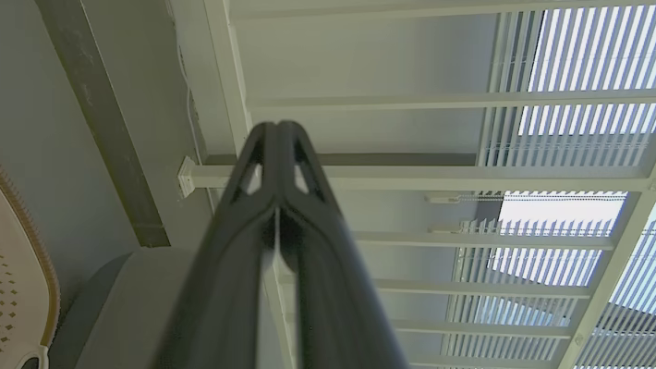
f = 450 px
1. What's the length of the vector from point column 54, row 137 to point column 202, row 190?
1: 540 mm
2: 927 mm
1
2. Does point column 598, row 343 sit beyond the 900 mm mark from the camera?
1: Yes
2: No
1
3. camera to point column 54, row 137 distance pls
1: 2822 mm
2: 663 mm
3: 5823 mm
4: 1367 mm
2
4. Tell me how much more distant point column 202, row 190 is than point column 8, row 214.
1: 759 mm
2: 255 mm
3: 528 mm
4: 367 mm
1
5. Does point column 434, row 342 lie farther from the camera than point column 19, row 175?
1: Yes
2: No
1
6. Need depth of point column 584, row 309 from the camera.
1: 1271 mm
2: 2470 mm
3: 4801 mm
1
